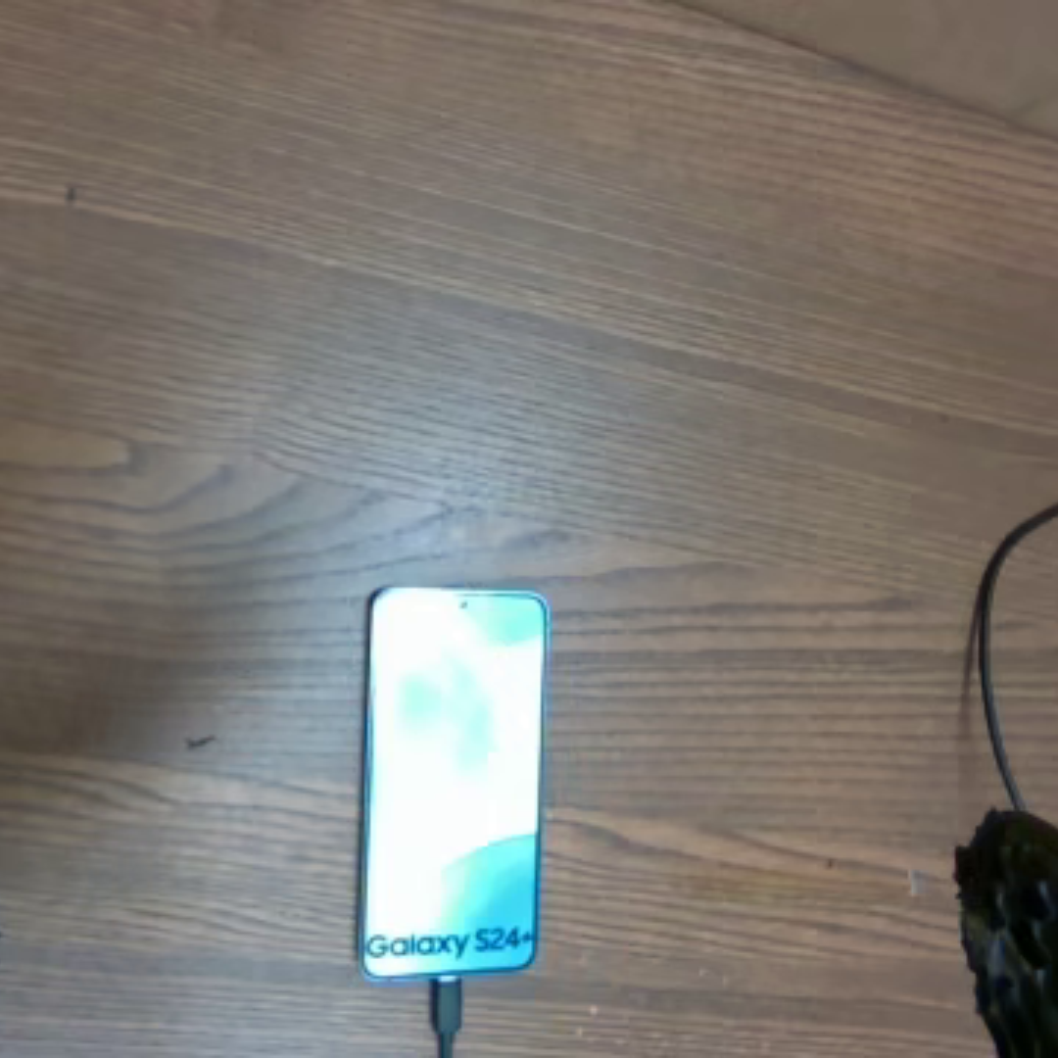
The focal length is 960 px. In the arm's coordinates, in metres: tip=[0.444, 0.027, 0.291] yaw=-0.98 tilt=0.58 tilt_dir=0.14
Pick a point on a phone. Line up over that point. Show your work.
Phone: pixel (456, 642)
Where the gripper would land: (232, 658)
Gap right in the image: about 0.089 m
Gap up in the image: about 0.007 m
Image right, in the arm's axes = (cos(yaw), sin(yaw)) = (cos(-0.98), sin(-0.98)) = (0.557, -0.830)
Image up, in the arm's axes = (-sin(yaw), cos(yaw)) = (0.830, 0.557)
Move = gap right * image right + gap up * image up = 0.089 * (0.557, -0.830) + 0.007 * (0.830, 0.557) = (0.055, -0.070) m
New position = tip + move = (0.444, 0.027) + (0.055, -0.070) = (0.499, -0.043) m
Length of the move = sqrt(0.055^2 + (-0.070)^2) = 0.089 m
Lined up already (within 0.02 m)? 0.089 >= 0.02, so no
